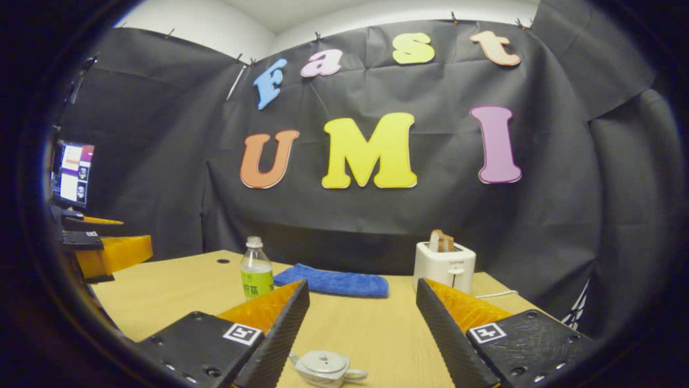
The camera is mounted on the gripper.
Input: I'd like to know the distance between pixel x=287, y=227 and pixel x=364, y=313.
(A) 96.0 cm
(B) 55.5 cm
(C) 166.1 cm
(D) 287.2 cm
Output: B
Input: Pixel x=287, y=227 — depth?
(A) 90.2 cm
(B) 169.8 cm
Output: A
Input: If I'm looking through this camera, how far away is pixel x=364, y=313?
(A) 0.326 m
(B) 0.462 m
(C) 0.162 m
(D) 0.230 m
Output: B
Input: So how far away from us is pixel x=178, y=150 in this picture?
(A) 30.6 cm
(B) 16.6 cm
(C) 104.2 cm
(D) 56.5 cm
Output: C
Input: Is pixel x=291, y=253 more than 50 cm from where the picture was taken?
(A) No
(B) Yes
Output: B
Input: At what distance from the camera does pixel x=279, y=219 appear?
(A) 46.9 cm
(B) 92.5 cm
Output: B
